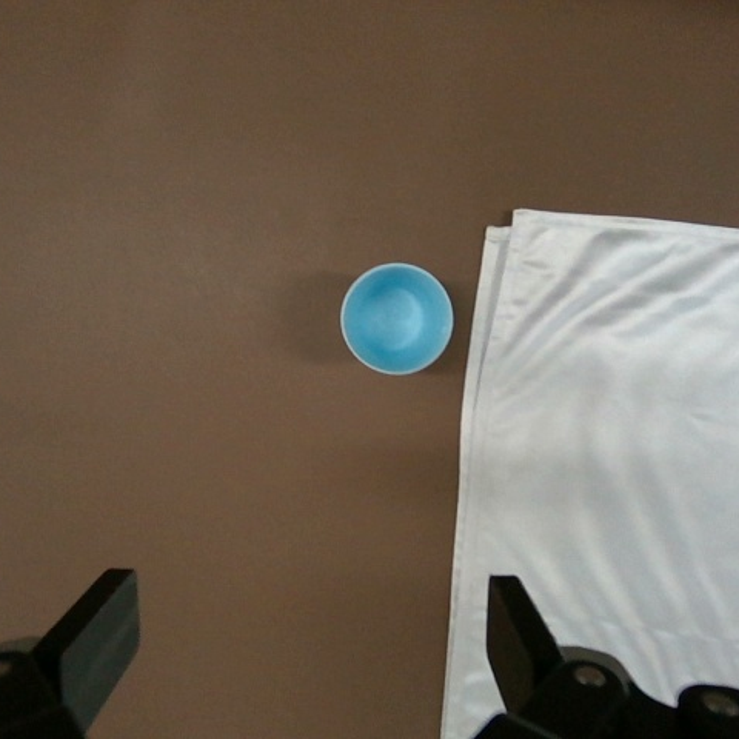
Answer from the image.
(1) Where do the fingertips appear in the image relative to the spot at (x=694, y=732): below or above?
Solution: above
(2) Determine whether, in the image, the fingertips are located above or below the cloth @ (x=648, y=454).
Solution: below
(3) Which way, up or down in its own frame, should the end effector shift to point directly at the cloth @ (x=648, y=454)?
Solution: down
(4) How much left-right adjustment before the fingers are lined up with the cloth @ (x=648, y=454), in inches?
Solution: right by 10.3 inches
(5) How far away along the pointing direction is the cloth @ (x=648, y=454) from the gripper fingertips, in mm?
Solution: approx. 335 millimeters
